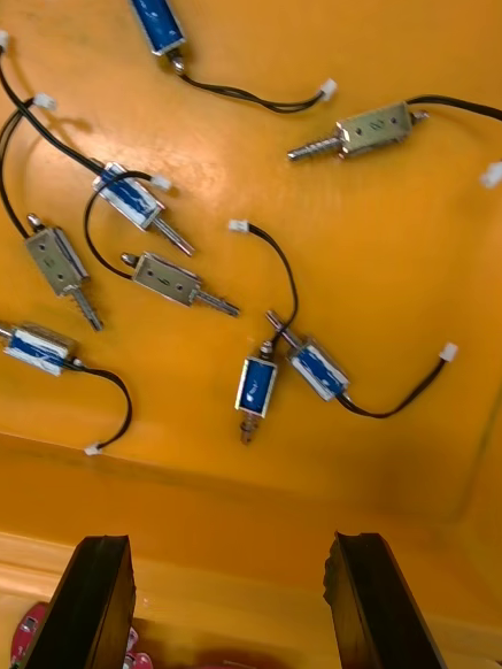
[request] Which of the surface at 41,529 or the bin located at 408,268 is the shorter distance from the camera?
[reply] The surface at 41,529.
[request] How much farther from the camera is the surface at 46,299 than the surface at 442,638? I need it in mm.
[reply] 35 millimetres.
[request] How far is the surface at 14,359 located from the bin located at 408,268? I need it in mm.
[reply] 205 millimetres.
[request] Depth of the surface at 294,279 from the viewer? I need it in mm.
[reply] 221 millimetres.
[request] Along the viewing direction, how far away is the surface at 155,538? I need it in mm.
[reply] 194 millimetres.
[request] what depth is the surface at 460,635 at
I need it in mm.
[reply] 188 millimetres.
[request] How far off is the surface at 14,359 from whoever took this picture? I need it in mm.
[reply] 231 millimetres.
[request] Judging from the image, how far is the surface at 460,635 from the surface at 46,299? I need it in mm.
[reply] 240 millimetres.
